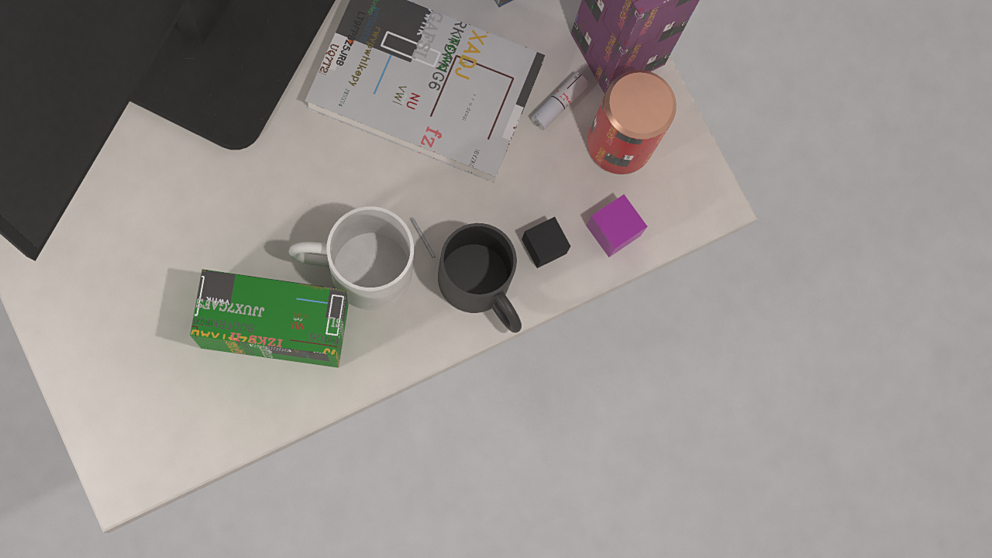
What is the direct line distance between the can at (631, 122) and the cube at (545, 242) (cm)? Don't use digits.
Fourteen centimetres

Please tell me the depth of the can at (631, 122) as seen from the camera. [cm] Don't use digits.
One hundred twenty-four centimetres

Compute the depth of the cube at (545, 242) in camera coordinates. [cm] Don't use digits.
One hundred thirty-one centimetres

